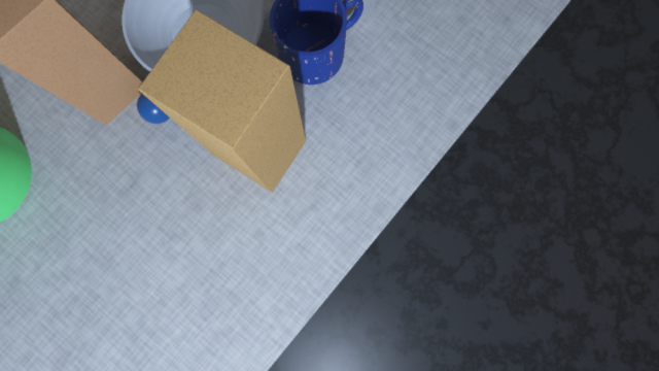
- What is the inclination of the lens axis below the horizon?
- 81 degrees.
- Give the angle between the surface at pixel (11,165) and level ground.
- 88 degrees.
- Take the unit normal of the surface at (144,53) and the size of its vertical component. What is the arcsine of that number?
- 38 degrees.
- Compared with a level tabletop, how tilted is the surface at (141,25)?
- 46 degrees.
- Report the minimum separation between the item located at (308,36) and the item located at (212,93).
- 5.9 cm.
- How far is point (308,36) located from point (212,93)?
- 28.1 cm.
